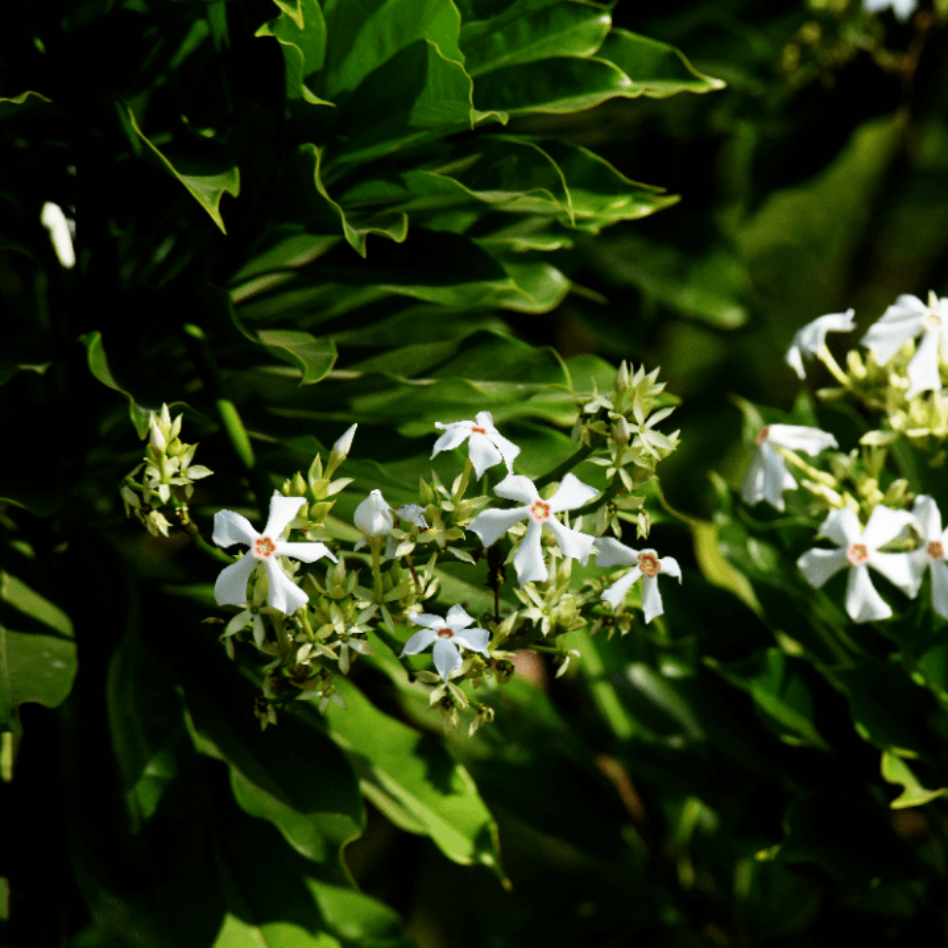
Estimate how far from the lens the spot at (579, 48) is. 0.533 meters
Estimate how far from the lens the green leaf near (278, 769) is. 0.532 meters
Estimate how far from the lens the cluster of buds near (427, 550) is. 0.486 meters
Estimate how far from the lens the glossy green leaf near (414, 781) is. 0.572 meters
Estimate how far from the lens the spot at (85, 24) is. 0.508 meters
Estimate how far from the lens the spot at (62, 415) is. 0.545 meters
